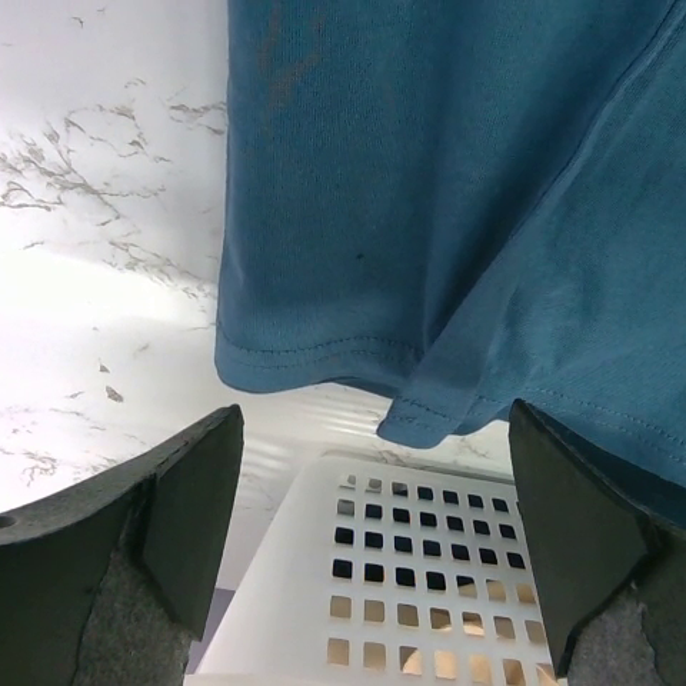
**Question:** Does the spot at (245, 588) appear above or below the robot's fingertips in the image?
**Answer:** below

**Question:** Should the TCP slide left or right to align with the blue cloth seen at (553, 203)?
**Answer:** right

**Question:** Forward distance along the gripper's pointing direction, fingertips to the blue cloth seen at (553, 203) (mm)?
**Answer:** approximately 44 mm

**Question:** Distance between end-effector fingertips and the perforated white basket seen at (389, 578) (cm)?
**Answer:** approximately 6.7 cm

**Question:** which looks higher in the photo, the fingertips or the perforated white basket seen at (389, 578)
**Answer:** the fingertips

